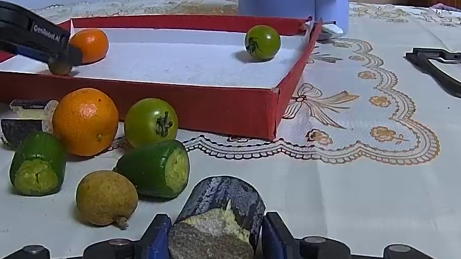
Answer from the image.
Do you know how wide the green round fruit @ 262,42 is? Give it in cm. No need to be exact. Answer in a sentence.
Answer: The green round fruit @ 262,42 is approximately 3 centimeters in width.
